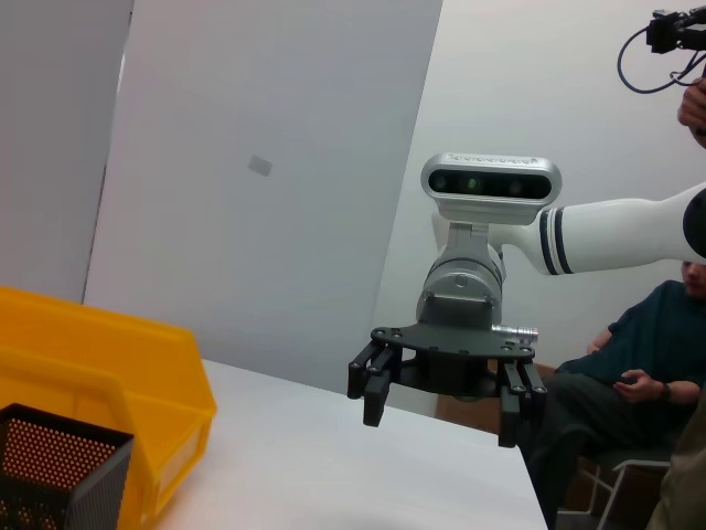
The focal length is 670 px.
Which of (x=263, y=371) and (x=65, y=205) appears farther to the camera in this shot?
(x=263, y=371)

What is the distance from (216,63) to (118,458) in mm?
664

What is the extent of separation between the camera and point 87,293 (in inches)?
36.27

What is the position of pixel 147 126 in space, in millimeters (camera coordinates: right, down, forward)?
(-263, -189, 898)

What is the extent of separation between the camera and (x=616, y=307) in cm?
288.5

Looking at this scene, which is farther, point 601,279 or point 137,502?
point 601,279

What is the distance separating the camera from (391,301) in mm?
2821

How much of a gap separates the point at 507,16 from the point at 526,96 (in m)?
0.31

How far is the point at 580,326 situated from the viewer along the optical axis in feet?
9.49

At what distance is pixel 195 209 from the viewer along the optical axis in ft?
3.03

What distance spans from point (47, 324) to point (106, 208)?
1.266 feet

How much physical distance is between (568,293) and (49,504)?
278.3 cm

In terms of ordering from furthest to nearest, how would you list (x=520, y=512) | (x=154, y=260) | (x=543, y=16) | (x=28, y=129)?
1. (x=543, y=16)
2. (x=154, y=260)
3. (x=28, y=129)
4. (x=520, y=512)

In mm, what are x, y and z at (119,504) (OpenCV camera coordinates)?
(-123, 129, 370)

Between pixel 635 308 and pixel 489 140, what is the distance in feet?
2.75

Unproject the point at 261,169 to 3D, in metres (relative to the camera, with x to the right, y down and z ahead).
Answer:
(-0.115, -0.137, 0.927)

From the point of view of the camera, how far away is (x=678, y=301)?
90.06 inches

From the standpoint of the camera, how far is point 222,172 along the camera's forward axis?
36.26 inches

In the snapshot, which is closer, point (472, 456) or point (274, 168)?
point (472, 456)

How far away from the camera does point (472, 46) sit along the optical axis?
2585 millimetres

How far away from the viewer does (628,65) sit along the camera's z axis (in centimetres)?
260.2

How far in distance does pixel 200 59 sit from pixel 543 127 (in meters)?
2.02

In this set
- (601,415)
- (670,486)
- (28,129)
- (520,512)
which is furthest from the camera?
(601,415)
